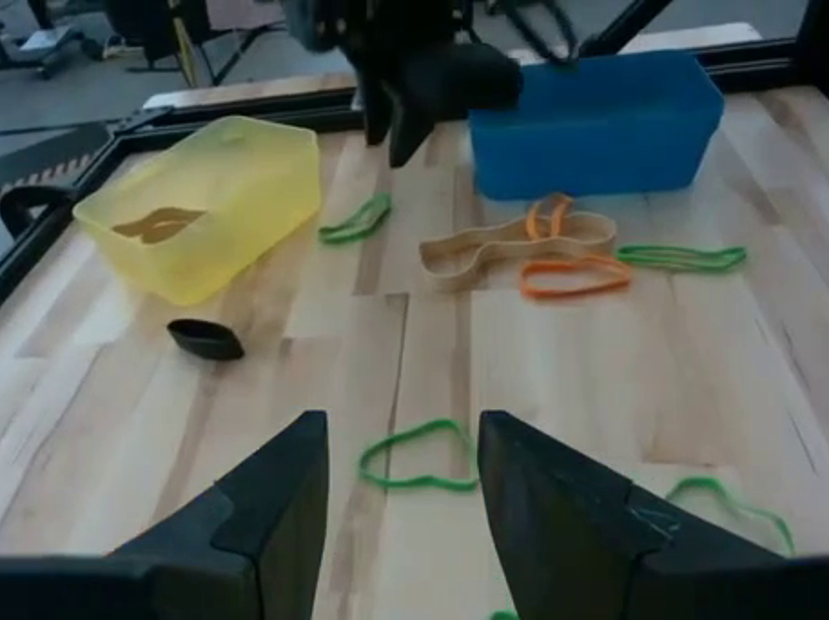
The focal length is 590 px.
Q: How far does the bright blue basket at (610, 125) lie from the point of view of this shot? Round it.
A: Somewhere near 44cm.
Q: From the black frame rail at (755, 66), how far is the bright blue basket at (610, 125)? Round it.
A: Roughly 25cm in a straight line.
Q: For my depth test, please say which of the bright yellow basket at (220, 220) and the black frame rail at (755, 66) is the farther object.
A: The black frame rail, it's more distant.
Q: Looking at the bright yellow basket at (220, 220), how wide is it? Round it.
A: Somewhere near 20cm.
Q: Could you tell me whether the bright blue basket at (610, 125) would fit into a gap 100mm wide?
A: no
